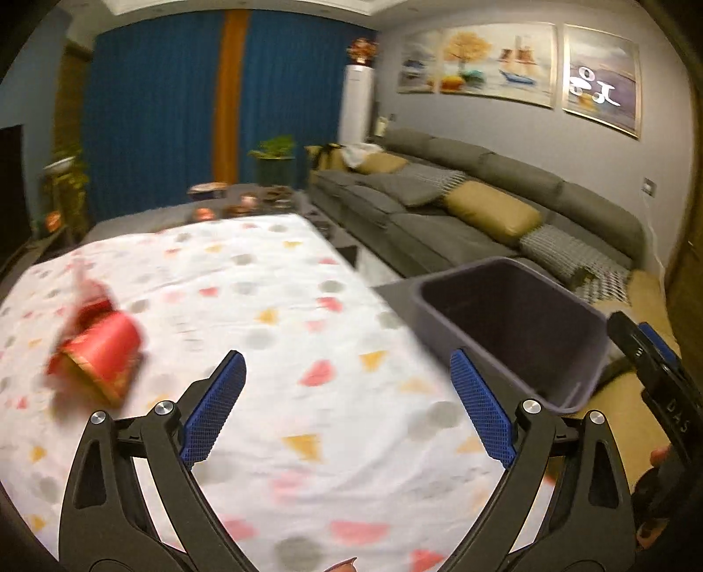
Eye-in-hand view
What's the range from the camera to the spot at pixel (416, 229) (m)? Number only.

1.42

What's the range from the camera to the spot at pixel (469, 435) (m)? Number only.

0.19

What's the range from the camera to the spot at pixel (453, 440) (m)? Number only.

0.19

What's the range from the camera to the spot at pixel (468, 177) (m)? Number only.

1.80

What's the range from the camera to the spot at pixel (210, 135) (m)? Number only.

2.41

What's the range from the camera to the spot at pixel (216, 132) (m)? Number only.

2.42

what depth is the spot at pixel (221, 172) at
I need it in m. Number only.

2.68

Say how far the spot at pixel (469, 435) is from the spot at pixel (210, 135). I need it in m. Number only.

3.28

